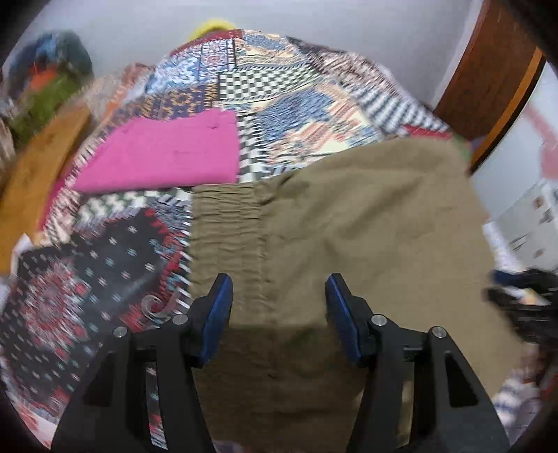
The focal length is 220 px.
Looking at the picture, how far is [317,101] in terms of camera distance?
25.8 centimetres

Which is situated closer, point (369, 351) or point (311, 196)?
point (369, 351)

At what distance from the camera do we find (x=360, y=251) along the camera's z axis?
14.3 centimetres

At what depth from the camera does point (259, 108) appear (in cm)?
34.0

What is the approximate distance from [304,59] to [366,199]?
17.25 inches

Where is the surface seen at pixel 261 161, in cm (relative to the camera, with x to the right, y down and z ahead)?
(-2.2, -7.5, 24.6)

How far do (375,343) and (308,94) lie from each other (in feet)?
1.014

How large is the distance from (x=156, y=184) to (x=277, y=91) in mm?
293

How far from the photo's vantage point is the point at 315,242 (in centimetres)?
14.7

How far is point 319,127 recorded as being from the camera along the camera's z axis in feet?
0.765

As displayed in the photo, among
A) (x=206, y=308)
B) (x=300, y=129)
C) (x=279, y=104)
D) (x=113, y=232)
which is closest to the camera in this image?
(x=206, y=308)

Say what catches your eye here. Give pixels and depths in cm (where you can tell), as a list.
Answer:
- folded pink garment [167,153]: 23.0 cm
- patchwork bedspread [279,87]: 36.5 cm
- brown cardboard box [38,174]

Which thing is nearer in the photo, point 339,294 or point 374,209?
point 339,294

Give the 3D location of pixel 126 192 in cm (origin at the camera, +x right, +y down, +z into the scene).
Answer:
(-18.2, -3.8, 20.5)

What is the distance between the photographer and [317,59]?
0.382m

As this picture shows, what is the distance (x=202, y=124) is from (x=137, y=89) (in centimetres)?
31.6

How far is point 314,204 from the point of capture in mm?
162

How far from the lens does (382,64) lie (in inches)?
47.89
